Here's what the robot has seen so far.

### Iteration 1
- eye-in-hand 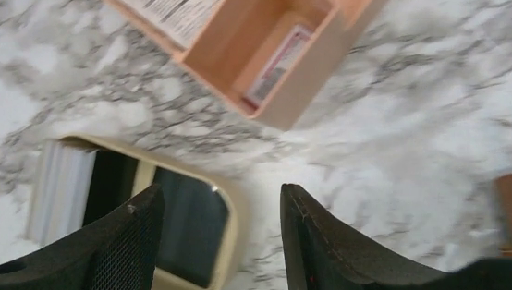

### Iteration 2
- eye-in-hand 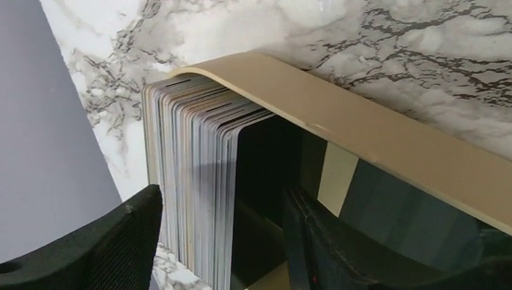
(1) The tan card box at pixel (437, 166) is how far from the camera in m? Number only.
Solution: 0.120
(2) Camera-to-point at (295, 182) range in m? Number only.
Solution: 0.172
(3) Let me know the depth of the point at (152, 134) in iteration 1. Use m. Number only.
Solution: 0.355
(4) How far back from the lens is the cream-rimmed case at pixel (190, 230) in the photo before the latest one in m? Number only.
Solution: 0.333
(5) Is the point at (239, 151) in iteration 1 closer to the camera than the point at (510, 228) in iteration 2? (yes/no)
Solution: no
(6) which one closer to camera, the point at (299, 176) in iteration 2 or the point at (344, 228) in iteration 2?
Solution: point at (344, 228) in iteration 2
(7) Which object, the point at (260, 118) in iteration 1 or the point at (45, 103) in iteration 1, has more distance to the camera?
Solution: point at (45, 103) in iteration 1
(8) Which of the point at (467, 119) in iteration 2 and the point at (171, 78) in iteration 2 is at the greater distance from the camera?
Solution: point at (171, 78) in iteration 2
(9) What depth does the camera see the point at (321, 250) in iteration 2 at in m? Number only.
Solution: 0.086
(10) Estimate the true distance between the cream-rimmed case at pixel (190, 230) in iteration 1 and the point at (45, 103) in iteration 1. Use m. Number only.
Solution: 0.202
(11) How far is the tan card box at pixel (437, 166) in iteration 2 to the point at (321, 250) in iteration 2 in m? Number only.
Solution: 0.055
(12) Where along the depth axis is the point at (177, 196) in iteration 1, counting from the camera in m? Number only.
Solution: 0.338
